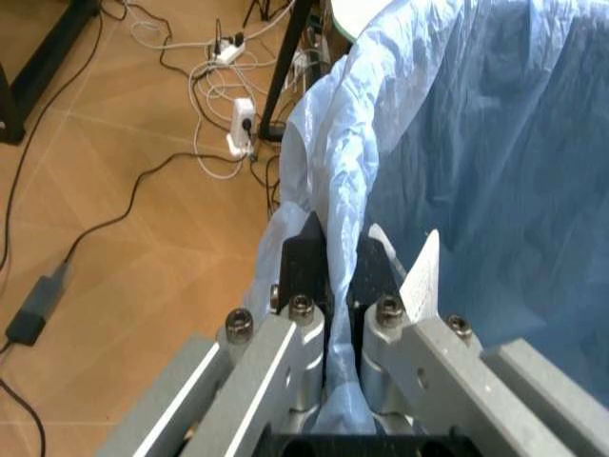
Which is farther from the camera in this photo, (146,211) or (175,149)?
(175,149)

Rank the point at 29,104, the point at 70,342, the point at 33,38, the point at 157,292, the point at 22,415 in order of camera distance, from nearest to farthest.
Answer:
the point at 22,415 < the point at 70,342 < the point at 157,292 < the point at 29,104 < the point at 33,38

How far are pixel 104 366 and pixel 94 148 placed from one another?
59.0cm

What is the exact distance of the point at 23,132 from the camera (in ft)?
3.18

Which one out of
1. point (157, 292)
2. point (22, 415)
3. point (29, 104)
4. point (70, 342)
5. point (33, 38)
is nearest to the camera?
point (22, 415)

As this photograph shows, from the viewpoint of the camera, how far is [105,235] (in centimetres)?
89.5

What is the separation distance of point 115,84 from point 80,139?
270 millimetres

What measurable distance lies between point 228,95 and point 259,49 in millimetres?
405

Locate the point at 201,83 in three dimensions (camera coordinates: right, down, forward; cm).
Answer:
(-45.1, -49.5, 137.2)

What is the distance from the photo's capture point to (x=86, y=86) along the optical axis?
116.0 cm

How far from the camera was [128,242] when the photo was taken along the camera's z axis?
0.91 meters

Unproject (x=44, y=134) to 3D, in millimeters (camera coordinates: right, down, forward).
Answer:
(-852, -238, 1003)

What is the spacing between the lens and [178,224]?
3.245ft

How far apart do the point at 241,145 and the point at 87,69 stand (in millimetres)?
656

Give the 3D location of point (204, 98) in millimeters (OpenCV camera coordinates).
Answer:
(-424, -430, 1328)

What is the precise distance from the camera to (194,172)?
1113 mm

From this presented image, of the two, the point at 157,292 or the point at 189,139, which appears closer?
the point at 157,292

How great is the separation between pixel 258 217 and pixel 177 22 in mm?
1011

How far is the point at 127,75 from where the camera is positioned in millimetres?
1254

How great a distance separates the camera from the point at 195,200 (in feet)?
3.46

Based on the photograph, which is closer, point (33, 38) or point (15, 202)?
point (15, 202)

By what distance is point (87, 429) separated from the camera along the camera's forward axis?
66.8cm

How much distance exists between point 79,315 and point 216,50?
111.0 centimetres
